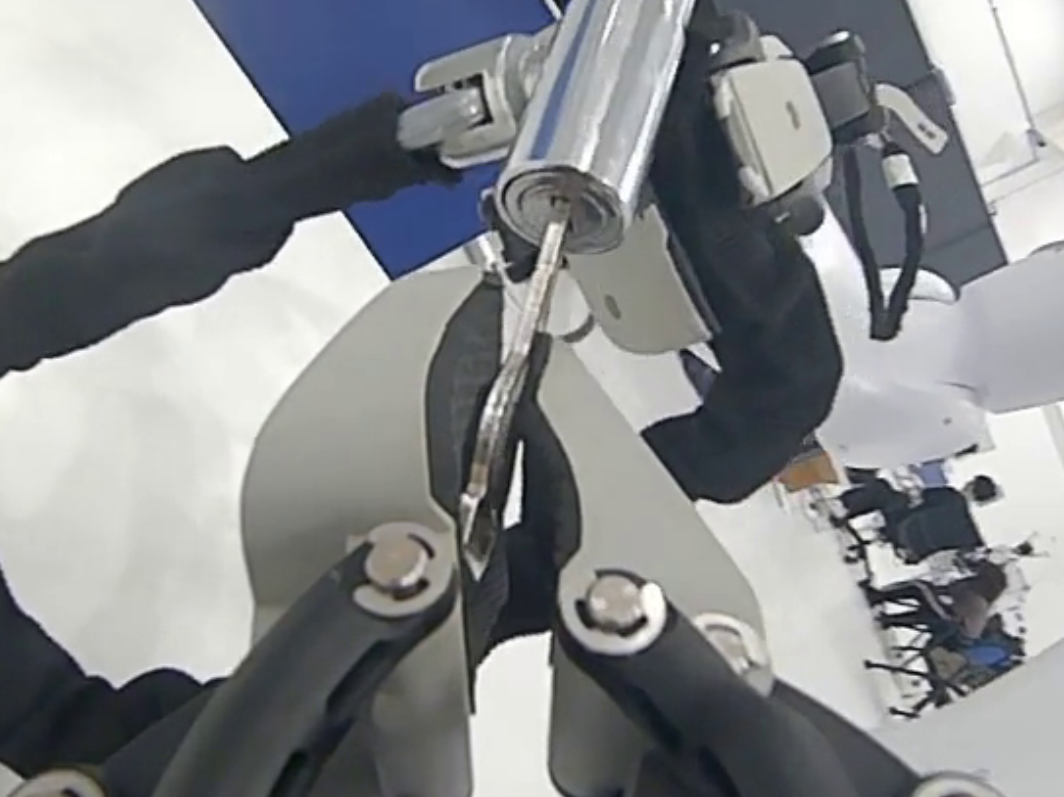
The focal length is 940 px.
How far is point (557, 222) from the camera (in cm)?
13.3
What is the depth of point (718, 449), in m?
0.183
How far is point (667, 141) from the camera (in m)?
0.143
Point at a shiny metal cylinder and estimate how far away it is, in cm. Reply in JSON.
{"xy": [582, 151], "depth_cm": 12.5}
